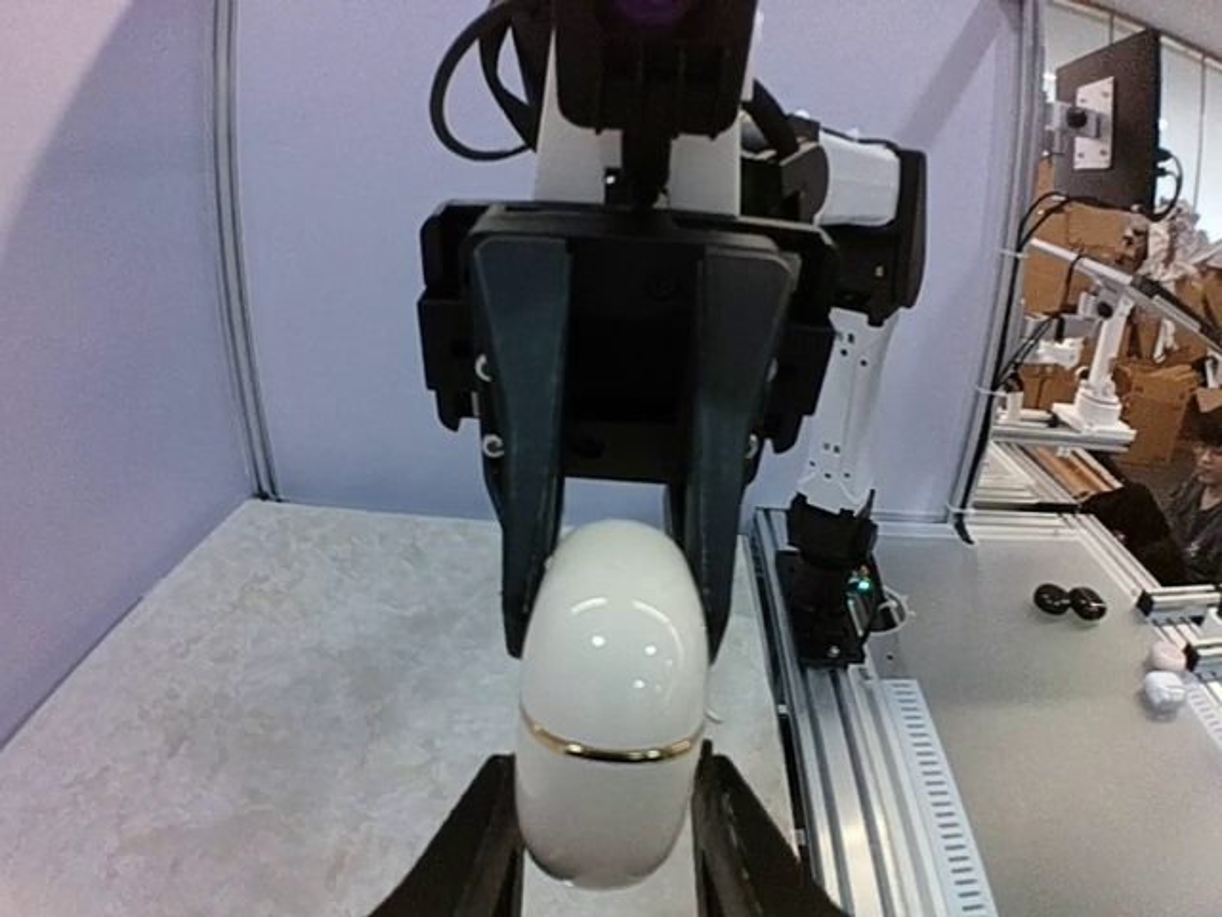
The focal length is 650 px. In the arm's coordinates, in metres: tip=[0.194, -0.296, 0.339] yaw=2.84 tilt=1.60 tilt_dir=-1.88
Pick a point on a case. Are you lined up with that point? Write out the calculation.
Case: at (611, 698)
Spot straight below the gripper: (607, 784)
Offset right in the picture ~ -0.001 m
Offset up in the picture ~ -0.011 m (as if seen from straight overhead; perspective puts the point's pixel above the landing spot)
Picture right, in the arm's axes = (cos(yaw), sin(yaw)) = (cos(2.84), sin(2.84)) = (-0.955, 0.297)
Picture up, in the arm's axes = (-sin(yaw), cos(yaw)) = (-0.297, -0.955)
Move = offset right * picture right + offset up * picture up = -0.001 * (-0.955, 0.297) + (-0.011) * (-0.297, -0.955) = (0.004, 0.010) m
Target = tip + move = (0.194, -0.296) + (0.004, 0.010) = (0.198, -0.286) m
Distance to move = sqrt(0.004**2 + 0.010**2) = 0.011 m
Lined up (within 0.02 m)? 0.011 < 0.02, so yes
